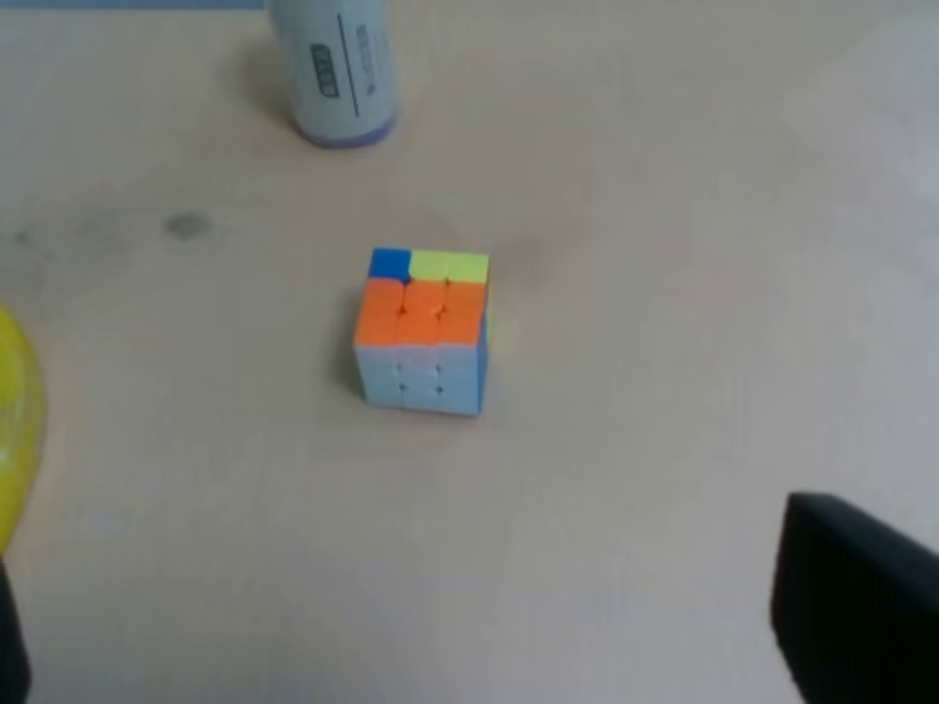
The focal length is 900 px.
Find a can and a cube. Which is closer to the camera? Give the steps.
Can: at (341, 75), depth ≈ 50.5 cm
Cube: at (423, 330), depth ≈ 38.7 cm
Compare the depths: 38.7 < 50.5
Answer: cube
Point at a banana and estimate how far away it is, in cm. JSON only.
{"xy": [18, 426], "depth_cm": 40.3}
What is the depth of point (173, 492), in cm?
41.4
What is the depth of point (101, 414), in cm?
44.0
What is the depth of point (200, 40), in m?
0.612
